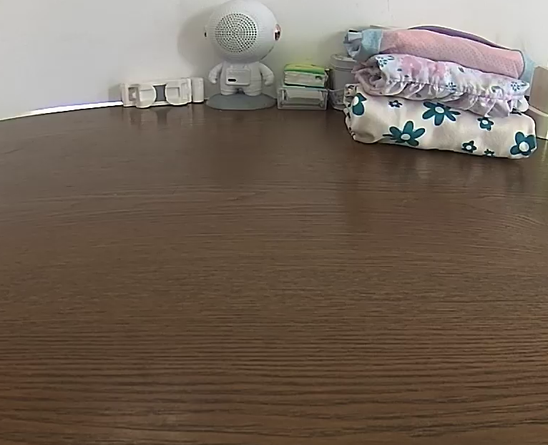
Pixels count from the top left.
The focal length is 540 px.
<question>So which is further, pixel (302, 416) or pixel (197, 285)?</question>
<answer>Pixel (197, 285) is further.</answer>
<question>depth from camera for pixel (508, 38)
I need it in cm.</question>
<answer>Close to 64.9 cm.</answer>
<question>Which is the closer of the two, pixel (233, 347) or pixel (29, 431)?</question>
<answer>Going with pixel (29, 431).</answer>
<question>Estimate how far from the lens pixel (455, 291) is. I need it in cm.</question>
<answer>Around 25.5 cm.</answer>
<question>Guess how far pixel (485, 199) is from the lens. I need it in cm.</question>
<answer>Maybe 37.7 cm.</answer>
